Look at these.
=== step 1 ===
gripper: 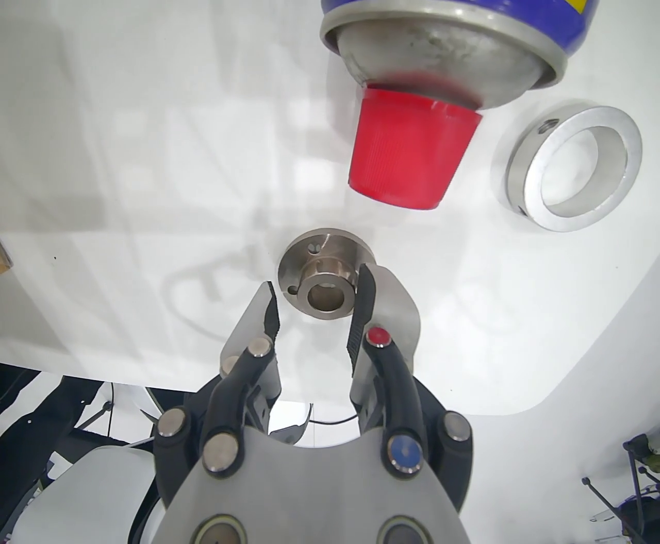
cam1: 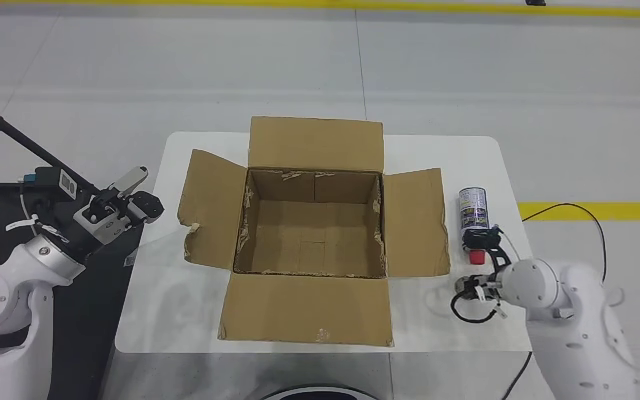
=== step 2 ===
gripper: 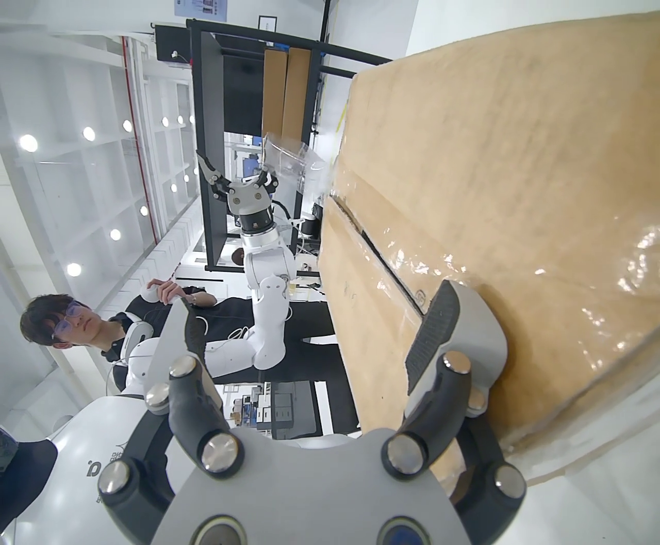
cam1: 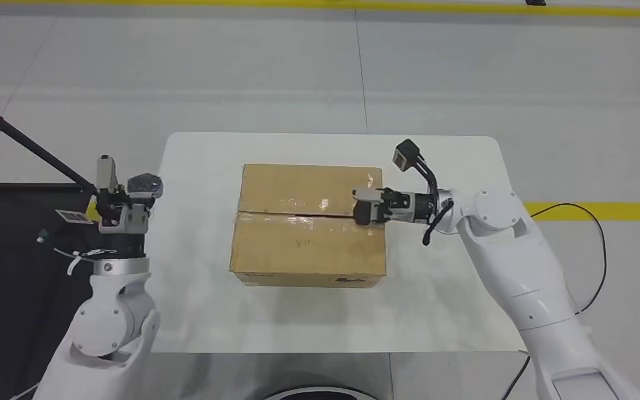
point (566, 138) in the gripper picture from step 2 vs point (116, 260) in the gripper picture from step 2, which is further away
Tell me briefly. Point (116, 260) in the gripper picture from step 2 lies farther out.
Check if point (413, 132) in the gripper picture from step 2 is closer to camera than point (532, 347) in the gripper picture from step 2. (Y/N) N
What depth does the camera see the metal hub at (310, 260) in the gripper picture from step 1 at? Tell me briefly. Roughly 129 mm from the viewpoint.
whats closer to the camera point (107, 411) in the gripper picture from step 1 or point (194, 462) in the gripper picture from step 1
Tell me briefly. Point (194, 462) in the gripper picture from step 1.
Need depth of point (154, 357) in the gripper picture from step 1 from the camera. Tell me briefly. Roughly 211 mm from the viewpoint.
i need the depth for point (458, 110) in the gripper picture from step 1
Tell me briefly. Maybe 61 mm.
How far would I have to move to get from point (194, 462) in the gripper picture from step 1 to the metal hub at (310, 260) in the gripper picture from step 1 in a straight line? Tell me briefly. ~90 mm
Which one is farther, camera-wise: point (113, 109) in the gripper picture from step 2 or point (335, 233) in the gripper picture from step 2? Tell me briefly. Point (113, 109) in the gripper picture from step 2 is further.
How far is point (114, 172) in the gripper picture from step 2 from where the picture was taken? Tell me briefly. Roughly 4070 mm.
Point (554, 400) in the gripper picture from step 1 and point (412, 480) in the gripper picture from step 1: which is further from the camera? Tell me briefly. It would be point (554, 400) in the gripper picture from step 1.
